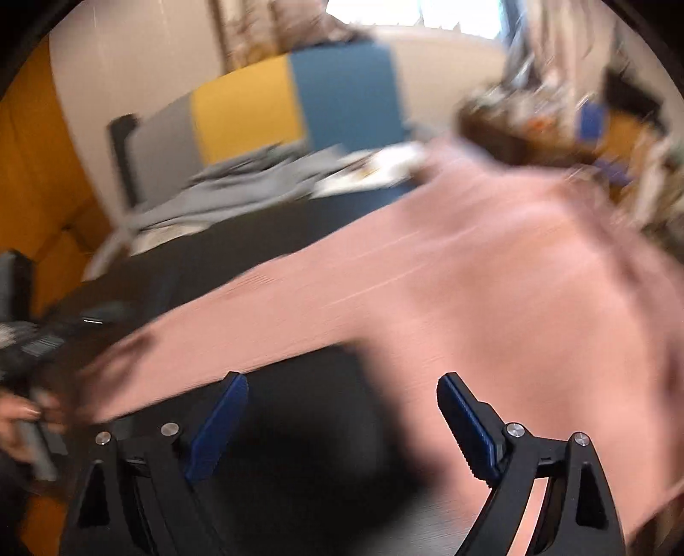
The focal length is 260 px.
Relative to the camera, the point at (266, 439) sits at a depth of 15.2 centimetres.
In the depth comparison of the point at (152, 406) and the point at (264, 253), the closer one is the point at (152, 406).
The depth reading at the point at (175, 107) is 63.5 centimetres.
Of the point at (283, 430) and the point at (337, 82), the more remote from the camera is the point at (337, 82).
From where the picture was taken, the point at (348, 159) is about 64.4 centimetres away.
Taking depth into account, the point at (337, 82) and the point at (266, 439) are 96.6 centimetres apart.
